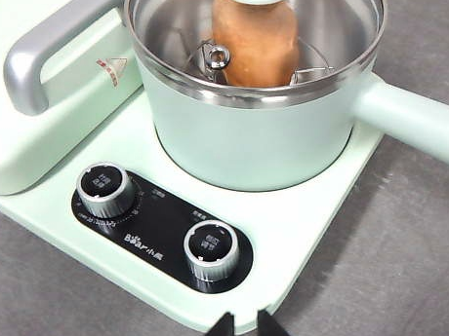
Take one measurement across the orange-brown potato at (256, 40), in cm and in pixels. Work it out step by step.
Actual span ≈ 5.1 cm
Endpoints: (215, 40), (297, 40)
Apparent span = 297 − 215 = 82 px
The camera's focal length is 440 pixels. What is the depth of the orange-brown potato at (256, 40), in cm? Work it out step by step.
Distance = focal length × actual span ÷ apparent span = 440 × 5.1 ÷ 82 = 27.4 cm
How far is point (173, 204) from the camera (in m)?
0.302
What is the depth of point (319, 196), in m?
0.307
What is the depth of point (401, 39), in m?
0.485
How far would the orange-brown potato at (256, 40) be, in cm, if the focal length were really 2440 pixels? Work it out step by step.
Distance = focal length × actual span ÷ apparent span = 2440 × 5.1 ÷ 82 = 151.8 cm
